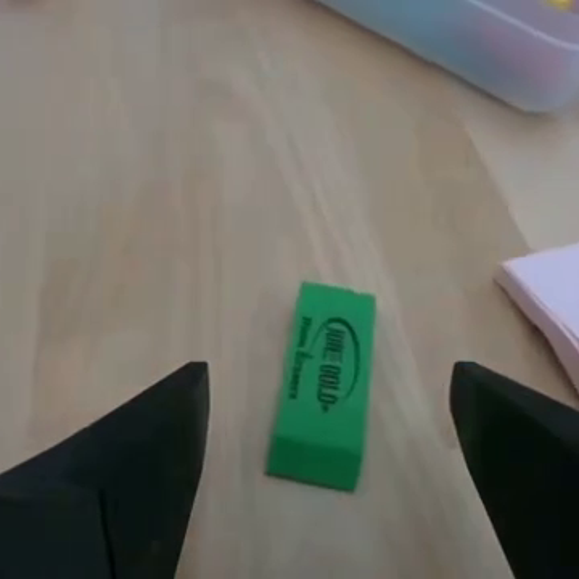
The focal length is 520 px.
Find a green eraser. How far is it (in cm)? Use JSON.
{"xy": [317, 443], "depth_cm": 11.1}
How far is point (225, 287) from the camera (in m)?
0.140
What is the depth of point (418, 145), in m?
0.180
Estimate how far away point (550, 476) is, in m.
0.073
